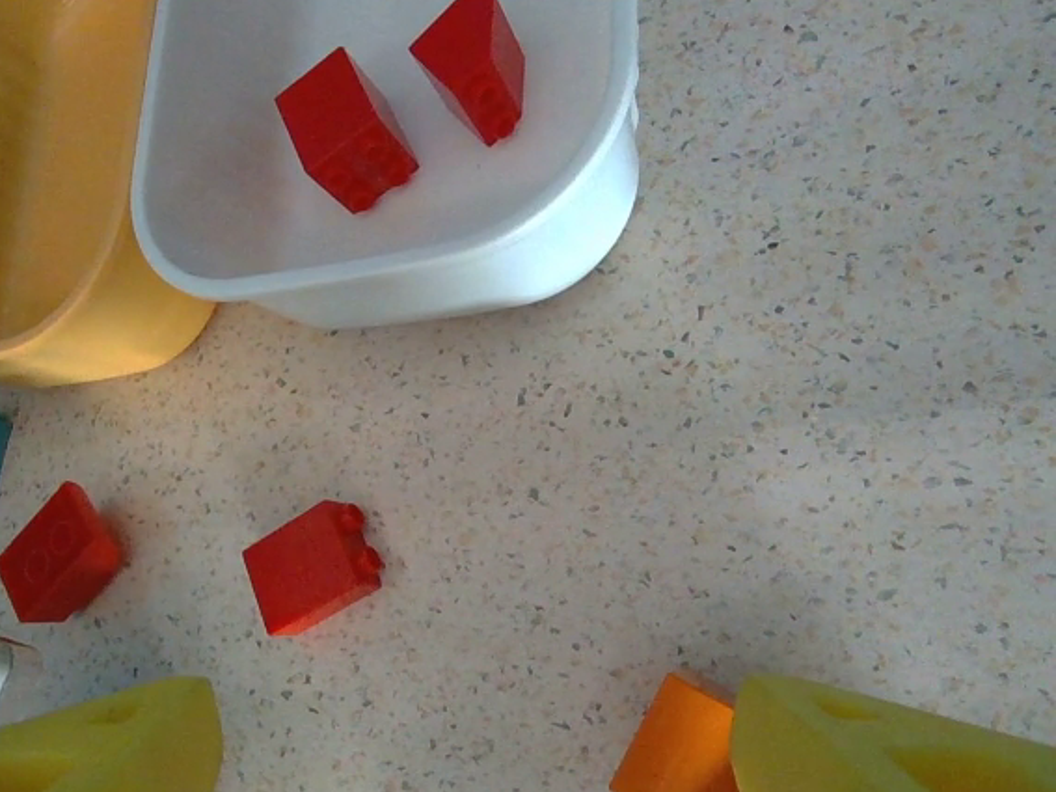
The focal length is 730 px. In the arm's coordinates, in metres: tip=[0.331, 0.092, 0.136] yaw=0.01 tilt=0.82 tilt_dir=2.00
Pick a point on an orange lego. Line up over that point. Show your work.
Orange lego: pixel (676, 770)
Where the gripper would land: (649, 674)
Gap right in the picture ≈ 0.010 m
Gap up in the picture ≈ -0.020 m
Picture right, in the arm's axes = (cos(yaw), sin(yaw)) = (cos(0.01), sin(0.01)) = (1.000, 0.010)
Picture up, in the arm's axes = (-sin(yaw), cos(yaw)) = (-0.010, 1.000)
Move = gap right · picture right + gap up · picture up = 0.010 · (1.000, 0.010) + (-0.020) · (-0.010, 1.000) = (0.010, -0.020) m
Goal = tip + move = (0.331, 0.092) + (0.010, -0.020) = (0.341, 0.072) m
Distance to move = √(0.010² + (-0.020)²) = 0.022 m
Lined up to begin with (within 0.02 m)? 0.022 ≥ 0.02, so no
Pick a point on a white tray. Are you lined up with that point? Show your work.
White tray: pixel (494, 228)
Where the gripper would land: (649, 674)
Gap right in the picture ≈ -0.018 m
Gap up in the picture ≈ 0.105 m
Picture right, in the arm's axes = (cos(yaw), sin(yaw)) = (cos(0.01), sin(0.01)) = (1.000, 0.010)
Picture up, in the arm's axes = (-sin(yaw), cos(yaw)) = (-0.010, 1.000)
Move = gap right · picture right + gap up · picture up = -0.018 · (1.000, 0.010) + 0.105 · (-0.010, 1.000) = (-0.019, 0.105) m
Goal = tip + move = (0.331, 0.092) + (-0.019, 0.105) = (0.312, 0.197) m
Distance to move = √((-0.019)² + 0.105²) = 0.107 m
Lined up (within 0.02 m)? 0.107 ≥ 0.02, so no
